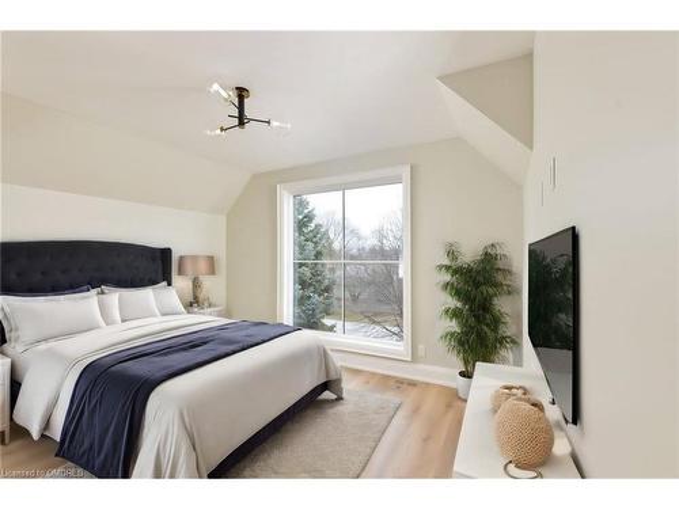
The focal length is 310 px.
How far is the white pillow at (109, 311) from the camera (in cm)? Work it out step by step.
Endpoints: (107, 293), (110, 325)
Actual size ≈ 30.7 cm
Apparent size = √((110 - 107)² + (325 - 293)²) = 32 px
Distance from the camera = focal length · actual size / apparent size = 310 · 30.7 / 32 = 297.4 cm
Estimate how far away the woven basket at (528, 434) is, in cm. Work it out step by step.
Endpoints: (524, 397), (524, 469)
Actual size ≈ 25.0 cm
Apparent size = 469 - 397 = 72 px
Distance from the camera = focal length · actual size / apparent size = 310 · 25.0 / 72 = 107.6 cm
